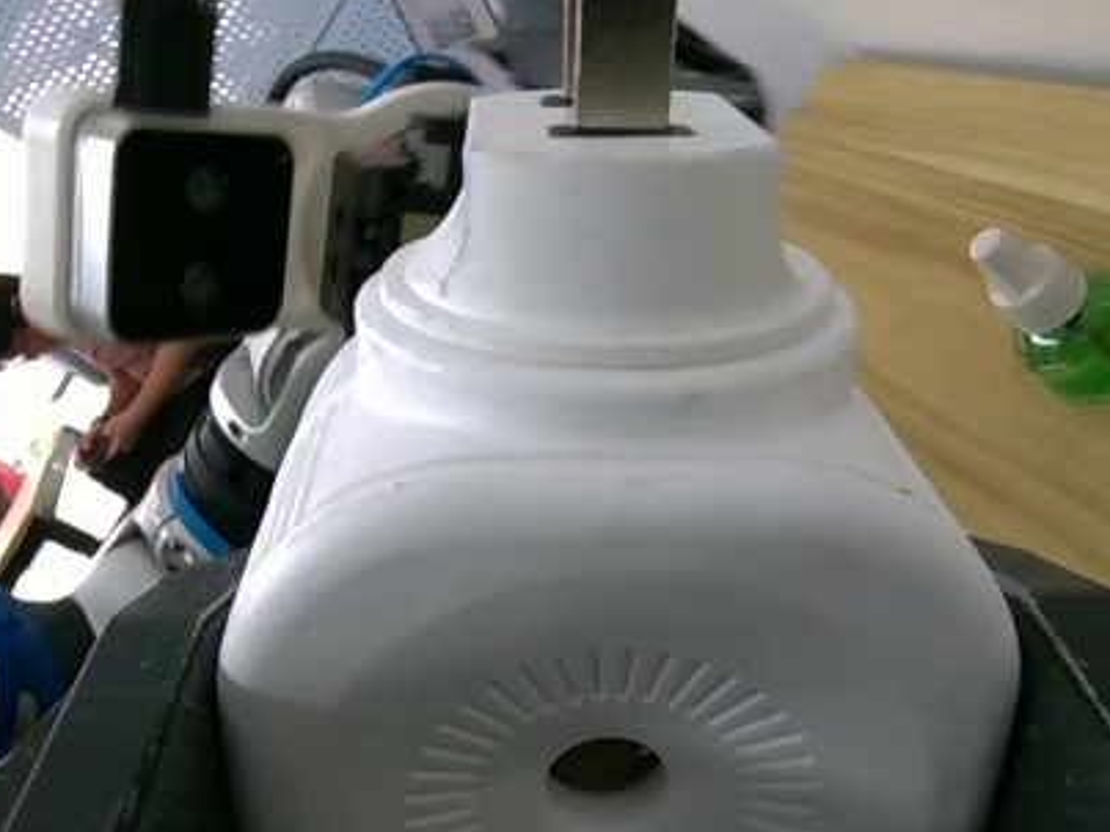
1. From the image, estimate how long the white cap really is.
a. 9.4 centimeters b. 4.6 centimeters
b
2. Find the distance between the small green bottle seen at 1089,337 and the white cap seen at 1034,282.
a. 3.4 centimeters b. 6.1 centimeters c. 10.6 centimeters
a
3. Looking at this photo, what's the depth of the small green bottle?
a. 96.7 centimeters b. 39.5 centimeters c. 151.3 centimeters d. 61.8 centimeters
b
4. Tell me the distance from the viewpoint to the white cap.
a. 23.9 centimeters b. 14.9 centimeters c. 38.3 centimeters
c
